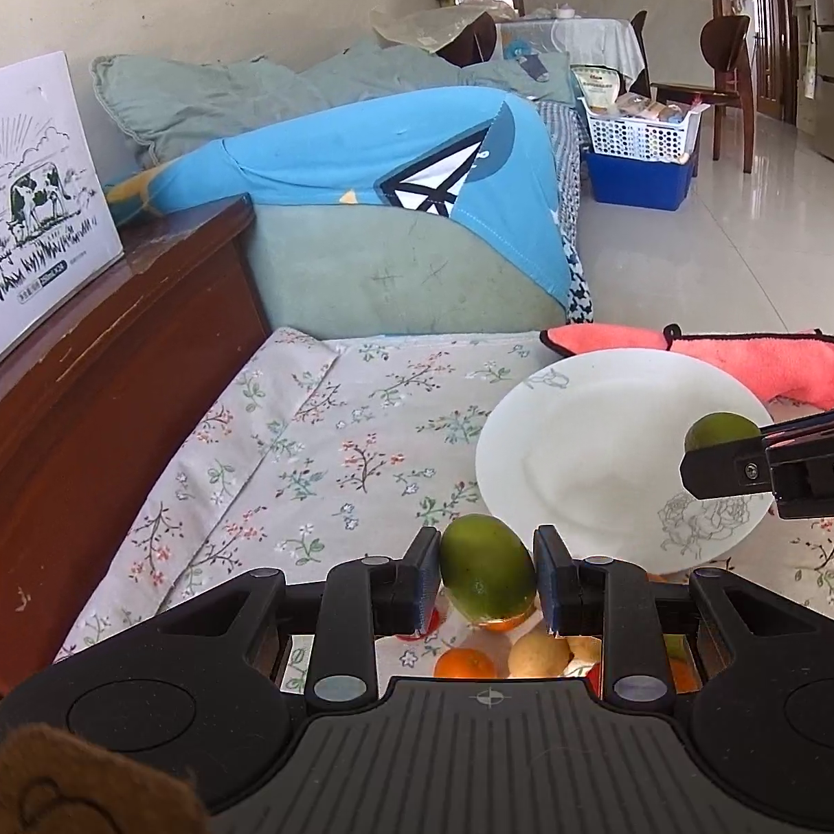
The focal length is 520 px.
<question>Suppose the arm on whichever side of the frame is closer handles the white plate at 580,451. Is that the left-side arm?</question>
<answer>No.</answer>
<question>Suppose the arm on whichever side of the frame is closer handles the white plate at 580,451. Is that the right-side arm?</question>
<answer>Yes.</answer>
